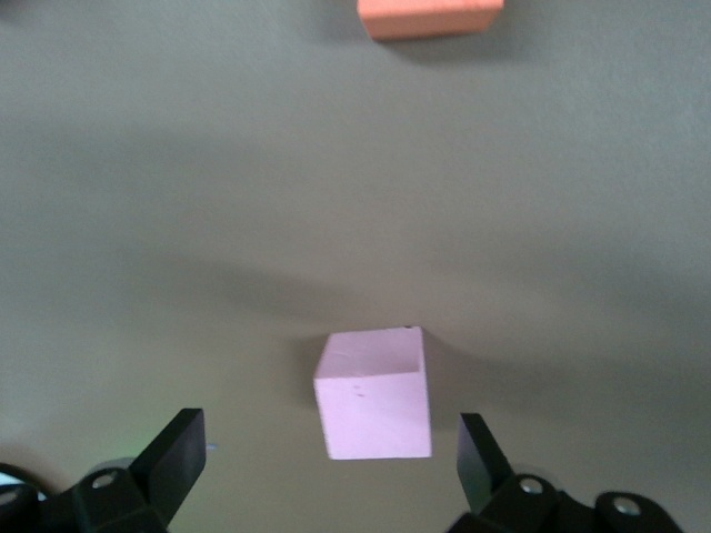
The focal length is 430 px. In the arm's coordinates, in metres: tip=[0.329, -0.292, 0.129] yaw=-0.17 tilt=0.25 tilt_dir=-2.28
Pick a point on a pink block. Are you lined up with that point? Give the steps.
Pink block: pixel (369, 380)
Where the gripper would land: (369, 301)
Gap right in the picture ≈ 0.005 m
Gap up in the picture ≈ -0.024 m
Picture right, in the arm's axes = (cos(yaw), sin(yaw)) = (cos(-0.17), sin(-0.17)) = (0.986, -0.169)
Picture up, in the arm's axes = (-sin(yaw), cos(yaw)) = (0.169, 0.986)
Move = gap right · picture right + gap up · picture up = 0.005 · (0.986, -0.169) + (-0.024) · (0.169, 0.986) = (0.001, -0.025) m
Goal = tip + move = (0.329, -0.292) + (0.001, -0.025) = (0.330, -0.317) m
Distance to move = √(0.001² + (-0.025)²) = 0.025 m
Lined up (within 0.02 m)? 0.025 ≥ 0.02, so no
